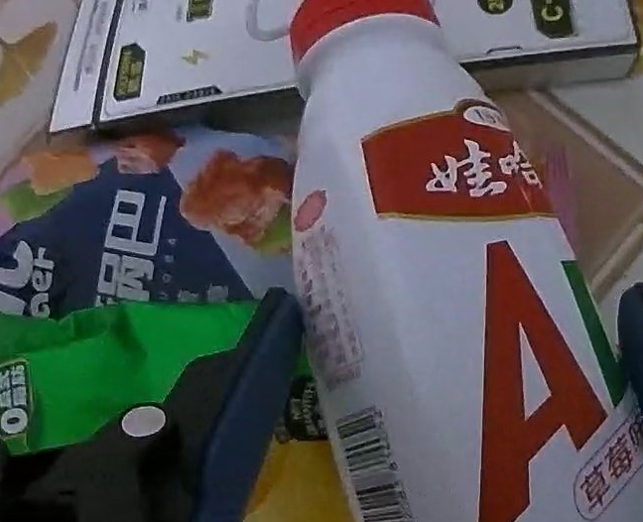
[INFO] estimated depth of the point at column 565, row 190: 191 mm.
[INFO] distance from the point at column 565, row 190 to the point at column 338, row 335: 116 mm.
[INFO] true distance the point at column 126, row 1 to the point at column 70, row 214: 97 mm.
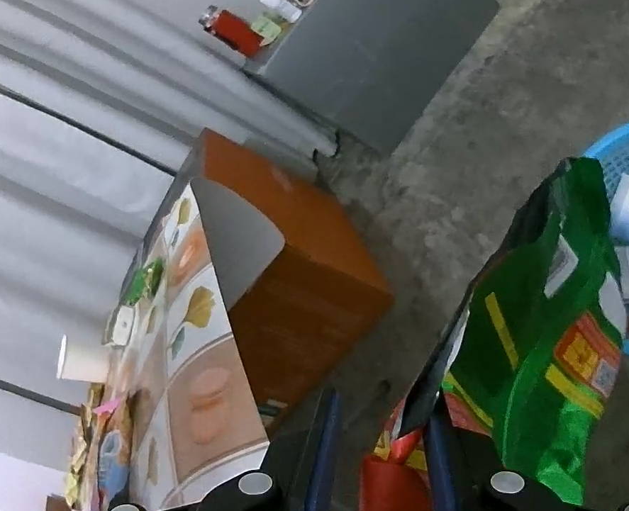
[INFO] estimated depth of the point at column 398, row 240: 969 mm.
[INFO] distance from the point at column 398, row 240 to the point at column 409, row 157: 226 mm.
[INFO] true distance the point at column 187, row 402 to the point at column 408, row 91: 945 mm.
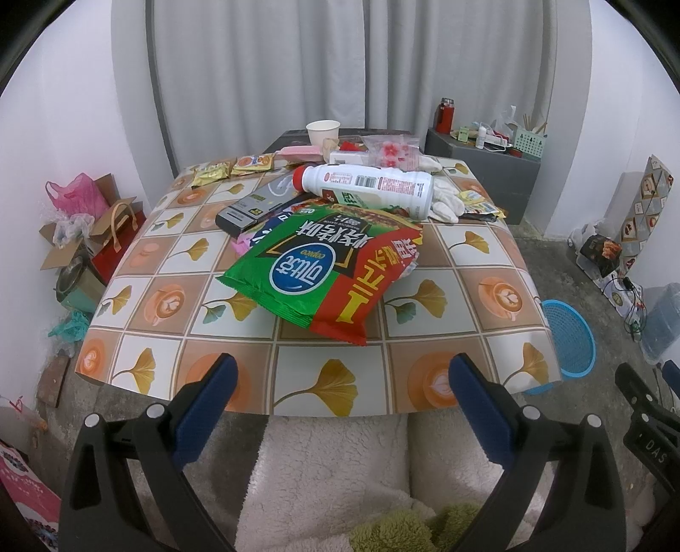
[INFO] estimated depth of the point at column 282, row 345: 237 mm.
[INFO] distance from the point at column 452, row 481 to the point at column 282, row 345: 210 mm.
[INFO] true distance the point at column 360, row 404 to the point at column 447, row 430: 93 mm.
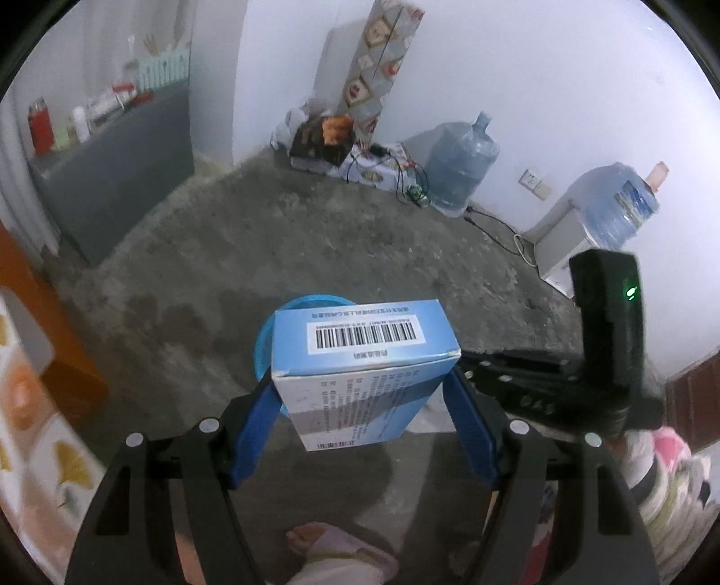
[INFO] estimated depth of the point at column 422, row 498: 577 mm.
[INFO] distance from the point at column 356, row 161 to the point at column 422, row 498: 1182 mm.
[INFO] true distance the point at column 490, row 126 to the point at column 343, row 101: 663 mm.
